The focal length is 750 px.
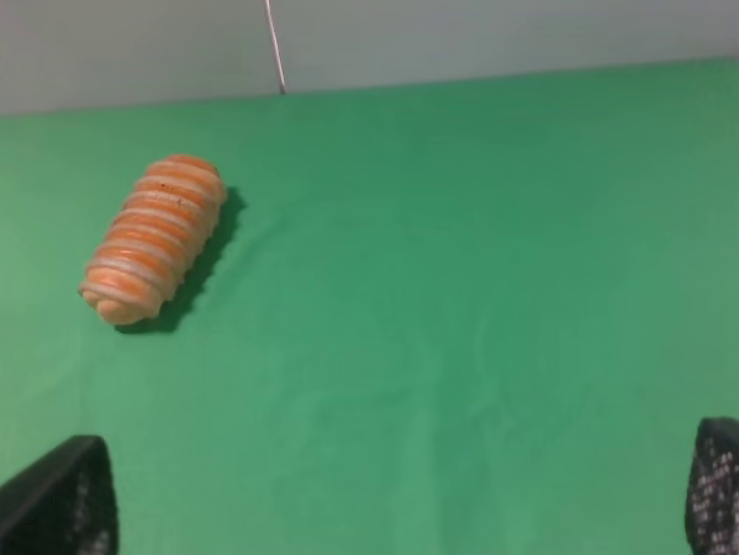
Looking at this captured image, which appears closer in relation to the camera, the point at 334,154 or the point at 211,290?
the point at 211,290

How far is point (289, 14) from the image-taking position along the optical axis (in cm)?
61.0

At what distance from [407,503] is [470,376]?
3.46 inches

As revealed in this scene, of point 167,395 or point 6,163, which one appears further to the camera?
point 6,163

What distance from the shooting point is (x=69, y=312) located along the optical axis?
1.628 feet

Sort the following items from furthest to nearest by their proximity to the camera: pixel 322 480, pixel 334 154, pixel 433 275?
pixel 334 154 → pixel 433 275 → pixel 322 480

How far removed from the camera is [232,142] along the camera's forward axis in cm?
61.7

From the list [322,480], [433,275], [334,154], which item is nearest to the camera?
[322,480]

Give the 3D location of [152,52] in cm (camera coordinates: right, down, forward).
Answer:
(-18.0, -18.7, 62.7)

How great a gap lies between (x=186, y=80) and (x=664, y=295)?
424mm

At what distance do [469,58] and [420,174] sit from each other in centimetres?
14.3

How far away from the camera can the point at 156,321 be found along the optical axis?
1.595 feet

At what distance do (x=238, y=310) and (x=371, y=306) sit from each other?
87 mm

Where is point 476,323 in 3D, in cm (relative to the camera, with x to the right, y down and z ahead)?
(6.7, 2.9, 46.8)

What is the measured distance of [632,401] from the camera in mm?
423

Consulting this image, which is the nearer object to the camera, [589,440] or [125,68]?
[589,440]

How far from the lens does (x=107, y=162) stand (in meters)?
0.609

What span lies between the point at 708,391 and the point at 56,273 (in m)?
0.423

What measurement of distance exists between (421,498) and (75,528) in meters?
0.294

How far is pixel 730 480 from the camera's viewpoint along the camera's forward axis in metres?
0.113

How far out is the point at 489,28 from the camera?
24.91 inches

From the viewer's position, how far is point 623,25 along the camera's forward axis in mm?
640

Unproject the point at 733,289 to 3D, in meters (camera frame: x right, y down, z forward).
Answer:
(0.229, 0.007, 0.477)
